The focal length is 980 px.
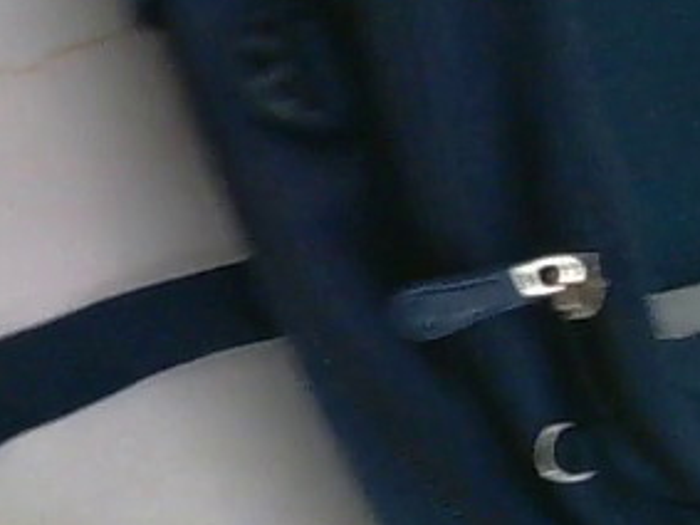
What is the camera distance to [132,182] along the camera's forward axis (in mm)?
259

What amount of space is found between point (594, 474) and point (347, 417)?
0.178ft

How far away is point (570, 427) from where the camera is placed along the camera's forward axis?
0.709 ft

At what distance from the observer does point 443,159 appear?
0.211 metres

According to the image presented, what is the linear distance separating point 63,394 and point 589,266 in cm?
12.9

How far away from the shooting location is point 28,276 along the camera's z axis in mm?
242

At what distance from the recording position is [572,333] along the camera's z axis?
0.211 meters

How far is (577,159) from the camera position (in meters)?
0.207

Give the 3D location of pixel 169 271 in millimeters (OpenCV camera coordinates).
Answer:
(-49, 2, 259)

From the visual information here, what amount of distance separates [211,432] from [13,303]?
0.201 feet

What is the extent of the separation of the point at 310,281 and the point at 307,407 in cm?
6.6

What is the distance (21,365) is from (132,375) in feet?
0.092

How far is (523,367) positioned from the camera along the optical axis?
21.6 centimetres

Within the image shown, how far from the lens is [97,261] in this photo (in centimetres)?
25.1

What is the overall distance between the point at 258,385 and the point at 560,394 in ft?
0.277

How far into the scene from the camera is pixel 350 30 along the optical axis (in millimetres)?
222

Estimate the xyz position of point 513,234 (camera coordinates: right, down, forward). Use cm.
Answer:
(3.4, -0.6, 21.0)

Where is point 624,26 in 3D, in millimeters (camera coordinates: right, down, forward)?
(59, -51, 217)
